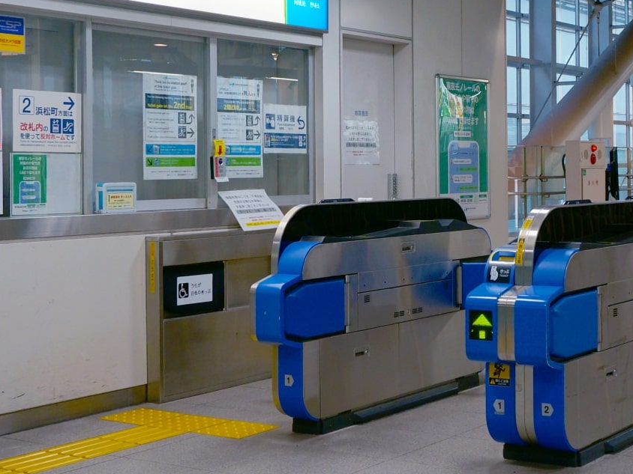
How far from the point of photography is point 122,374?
6096mm

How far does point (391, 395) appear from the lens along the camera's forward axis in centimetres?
562

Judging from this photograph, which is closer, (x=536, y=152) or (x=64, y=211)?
(x=64, y=211)

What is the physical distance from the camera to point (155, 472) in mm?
4723

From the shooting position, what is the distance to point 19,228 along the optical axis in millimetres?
5634

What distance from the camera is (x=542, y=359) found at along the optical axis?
415 centimetres

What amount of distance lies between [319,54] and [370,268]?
223 centimetres

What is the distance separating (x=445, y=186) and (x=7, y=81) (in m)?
3.57

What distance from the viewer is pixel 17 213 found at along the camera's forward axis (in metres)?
5.72

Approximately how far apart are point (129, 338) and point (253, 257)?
915 millimetres

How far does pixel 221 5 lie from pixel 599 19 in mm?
13777

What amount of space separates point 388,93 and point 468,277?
2345 mm

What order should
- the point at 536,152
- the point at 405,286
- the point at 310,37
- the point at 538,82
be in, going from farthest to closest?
the point at 538,82 > the point at 536,152 > the point at 310,37 > the point at 405,286

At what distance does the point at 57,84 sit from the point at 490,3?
157 inches

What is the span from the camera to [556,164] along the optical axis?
542 inches

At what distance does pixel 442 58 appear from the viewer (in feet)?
26.5

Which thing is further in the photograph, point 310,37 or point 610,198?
point 610,198

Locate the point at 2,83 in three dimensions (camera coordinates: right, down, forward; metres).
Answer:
(-1.60, -0.80, 5.70)

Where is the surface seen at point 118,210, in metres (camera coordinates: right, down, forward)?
(-1.10, -0.16, 6.19)

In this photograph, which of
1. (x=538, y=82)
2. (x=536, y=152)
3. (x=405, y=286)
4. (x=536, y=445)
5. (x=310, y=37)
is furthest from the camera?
(x=538, y=82)

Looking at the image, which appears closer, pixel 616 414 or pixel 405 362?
pixel 616 414

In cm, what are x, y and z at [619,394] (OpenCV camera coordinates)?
(136, 71, 469)

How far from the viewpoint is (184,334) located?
20.5ft
